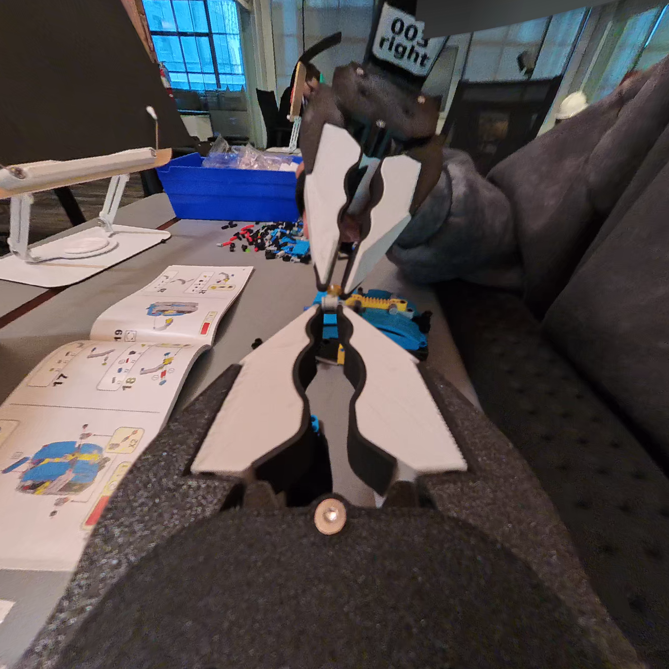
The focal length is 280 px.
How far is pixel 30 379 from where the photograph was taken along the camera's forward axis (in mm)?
233

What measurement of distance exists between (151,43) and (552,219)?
4.891m

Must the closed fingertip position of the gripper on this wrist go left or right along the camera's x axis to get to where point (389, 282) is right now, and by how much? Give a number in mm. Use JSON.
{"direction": "right", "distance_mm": 81}

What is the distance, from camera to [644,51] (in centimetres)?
398.2

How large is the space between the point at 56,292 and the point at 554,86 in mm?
1632

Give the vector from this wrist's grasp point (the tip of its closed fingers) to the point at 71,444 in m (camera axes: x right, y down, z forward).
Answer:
(-0.188, 0.093, 0.048)

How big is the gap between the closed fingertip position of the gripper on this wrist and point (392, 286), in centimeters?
27.2

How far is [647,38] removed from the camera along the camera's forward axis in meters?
3.934

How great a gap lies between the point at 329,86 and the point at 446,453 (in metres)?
0.216

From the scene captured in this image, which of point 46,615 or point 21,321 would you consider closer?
point 46,615

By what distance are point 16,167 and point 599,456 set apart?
58.1 centimetres

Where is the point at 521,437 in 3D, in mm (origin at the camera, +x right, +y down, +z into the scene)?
(133, 73, 200)

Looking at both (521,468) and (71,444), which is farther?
(71,444)

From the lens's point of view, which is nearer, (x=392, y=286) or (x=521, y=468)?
(x=521, y=468)

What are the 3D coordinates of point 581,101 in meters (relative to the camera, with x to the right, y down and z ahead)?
(2.561, -2.417, 2.908)

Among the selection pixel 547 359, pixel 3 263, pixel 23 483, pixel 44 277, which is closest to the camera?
pixel 23 483

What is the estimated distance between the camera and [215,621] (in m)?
0.040

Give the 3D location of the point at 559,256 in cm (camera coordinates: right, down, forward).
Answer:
(23.6, -8.2, 29.5)

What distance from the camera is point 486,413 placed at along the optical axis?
23.0 cm

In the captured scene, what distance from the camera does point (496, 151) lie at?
1.259 meters

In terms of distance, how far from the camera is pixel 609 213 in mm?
248

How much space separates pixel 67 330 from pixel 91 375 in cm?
12.0

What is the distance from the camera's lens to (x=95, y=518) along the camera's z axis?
169 millimetres

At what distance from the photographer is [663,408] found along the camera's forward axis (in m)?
0.178

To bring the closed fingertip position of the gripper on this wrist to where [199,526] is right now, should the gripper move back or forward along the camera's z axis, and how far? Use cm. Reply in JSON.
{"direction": "back", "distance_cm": 10.3}

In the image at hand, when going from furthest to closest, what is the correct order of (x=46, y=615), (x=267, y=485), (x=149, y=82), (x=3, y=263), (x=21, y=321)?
(x=149, y=82)
(x=3, y=263)
(x=21, y=321)
(x=46, y=615)
(x=267, y=485)

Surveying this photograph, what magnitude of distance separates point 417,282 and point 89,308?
1.402 feet
